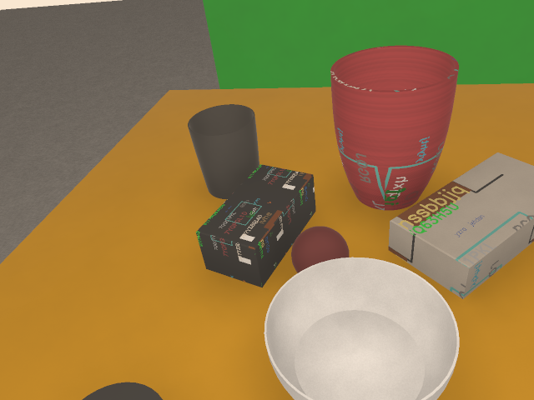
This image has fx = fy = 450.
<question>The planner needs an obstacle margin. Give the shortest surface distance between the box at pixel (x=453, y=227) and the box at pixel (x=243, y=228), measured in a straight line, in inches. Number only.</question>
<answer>2.7</answer>
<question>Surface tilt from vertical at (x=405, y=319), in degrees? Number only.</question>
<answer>38</answer>
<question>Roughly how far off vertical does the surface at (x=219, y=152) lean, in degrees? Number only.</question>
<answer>3</answer>
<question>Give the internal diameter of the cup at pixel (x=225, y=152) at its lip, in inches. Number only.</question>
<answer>2.2</answer>
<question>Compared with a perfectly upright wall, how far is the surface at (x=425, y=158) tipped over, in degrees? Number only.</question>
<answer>7</answer>
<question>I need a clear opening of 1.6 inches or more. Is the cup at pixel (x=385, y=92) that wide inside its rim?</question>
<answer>yes</answer>
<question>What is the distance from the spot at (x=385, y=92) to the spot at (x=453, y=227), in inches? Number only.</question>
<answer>4.0</answer>
